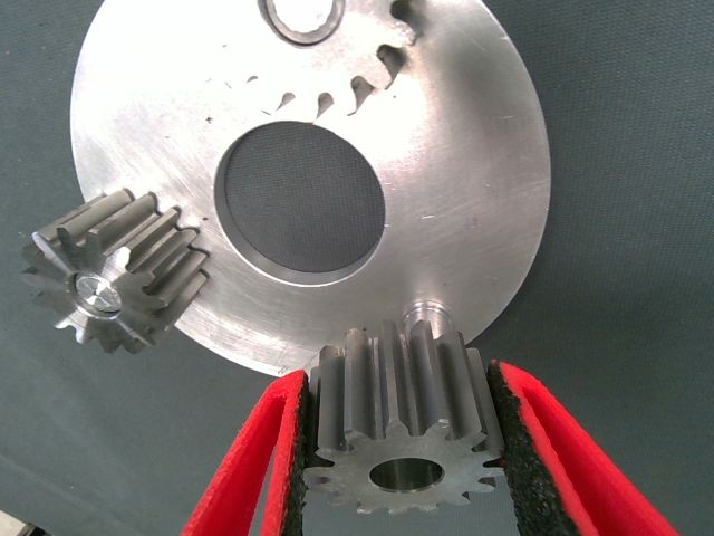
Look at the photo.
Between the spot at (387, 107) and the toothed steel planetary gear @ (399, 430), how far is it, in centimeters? Approx. 7.2 cm.
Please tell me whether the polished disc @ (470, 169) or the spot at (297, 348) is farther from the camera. The spot at (297, 348).
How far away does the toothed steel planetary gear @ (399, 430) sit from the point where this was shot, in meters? Approx. 0.077 m.
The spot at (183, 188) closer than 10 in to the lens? Yes.
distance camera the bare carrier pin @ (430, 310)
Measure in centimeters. Approx. 12.8 cm.
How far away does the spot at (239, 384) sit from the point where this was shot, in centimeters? Approx. 16.7 cm.
